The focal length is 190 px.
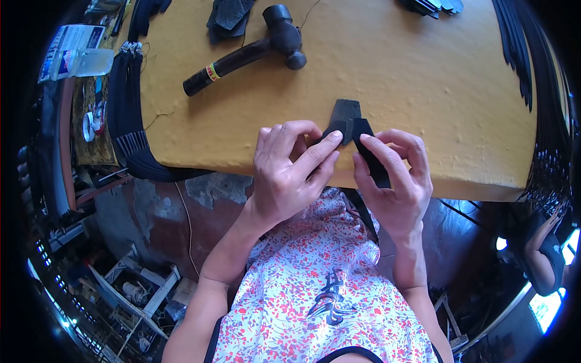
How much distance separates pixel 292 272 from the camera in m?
0.28

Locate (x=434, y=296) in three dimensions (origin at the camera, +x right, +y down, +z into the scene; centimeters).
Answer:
(146.8, 125.7, 135.7)

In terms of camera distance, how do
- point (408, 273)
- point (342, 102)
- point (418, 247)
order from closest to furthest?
point (342, 102), point (418, 247), point (408, 273)

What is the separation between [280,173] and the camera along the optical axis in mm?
181

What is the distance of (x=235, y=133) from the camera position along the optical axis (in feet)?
0.75

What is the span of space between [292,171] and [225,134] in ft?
0.38

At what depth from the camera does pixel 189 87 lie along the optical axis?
0.19m

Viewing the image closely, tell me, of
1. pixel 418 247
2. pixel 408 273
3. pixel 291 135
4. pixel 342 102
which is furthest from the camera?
pixel 408 273

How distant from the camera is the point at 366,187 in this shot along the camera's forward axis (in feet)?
0.67

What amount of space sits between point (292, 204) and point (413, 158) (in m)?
0.14

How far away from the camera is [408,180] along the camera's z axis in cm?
15.7

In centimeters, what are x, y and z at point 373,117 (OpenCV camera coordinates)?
(9.0, -8.0, 20.7)

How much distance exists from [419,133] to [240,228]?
0.28 m

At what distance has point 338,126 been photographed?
211mm

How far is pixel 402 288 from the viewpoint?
310 mm

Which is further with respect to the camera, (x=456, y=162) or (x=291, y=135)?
(x=456, y=162)

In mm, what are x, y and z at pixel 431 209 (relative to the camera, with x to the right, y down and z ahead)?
(974, 205, 1128)

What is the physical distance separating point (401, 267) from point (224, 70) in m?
0.41

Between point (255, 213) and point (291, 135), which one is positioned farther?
point (255, 213)

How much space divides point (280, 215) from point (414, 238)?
187 millimetres

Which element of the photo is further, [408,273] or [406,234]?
[408,273]

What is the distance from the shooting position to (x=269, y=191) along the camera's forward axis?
19.2cm

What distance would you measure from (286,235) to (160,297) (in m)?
1.90
